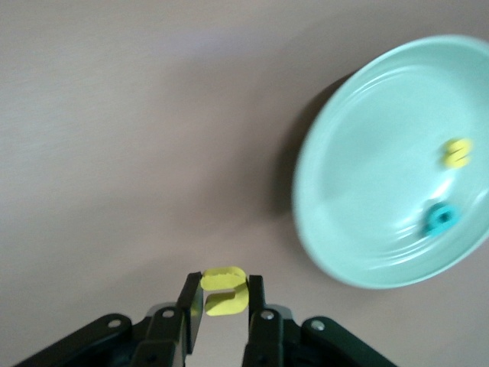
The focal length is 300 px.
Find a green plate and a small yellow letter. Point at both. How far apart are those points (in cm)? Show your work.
Green plate: pixel (367, 206), depth ≈ 25.0 cm
Small yellow letter: pixel (458, 152), depth ≈ 24.3 cm
Gap in the image plane ≈ 8.6 cm
Depth gap = 25.0 - 24.3 = 0.7 cm
Distance = sqrt(gap in the image plane^2 + depth gap^2) = sqrt(8.6^2 + 0.7^2) = 8.6 cm
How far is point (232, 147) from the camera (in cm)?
21.7
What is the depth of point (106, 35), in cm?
18.1
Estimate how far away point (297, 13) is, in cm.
19.6
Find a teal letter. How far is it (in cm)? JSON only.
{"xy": [441, 219], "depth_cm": 26.6}
